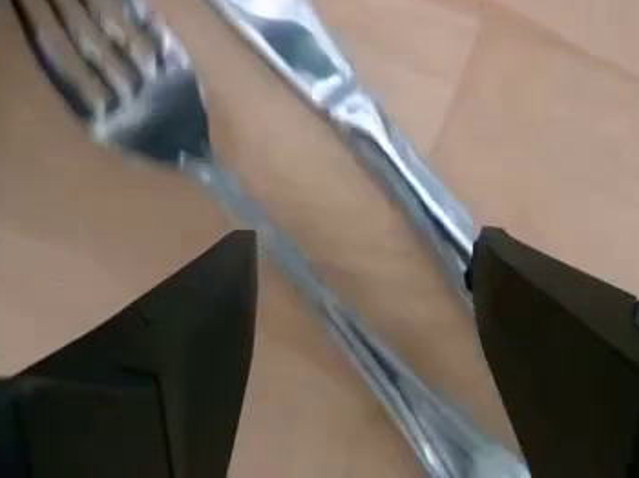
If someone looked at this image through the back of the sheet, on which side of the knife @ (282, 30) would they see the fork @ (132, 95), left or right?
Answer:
right
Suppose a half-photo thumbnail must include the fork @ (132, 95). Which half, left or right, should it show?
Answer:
left
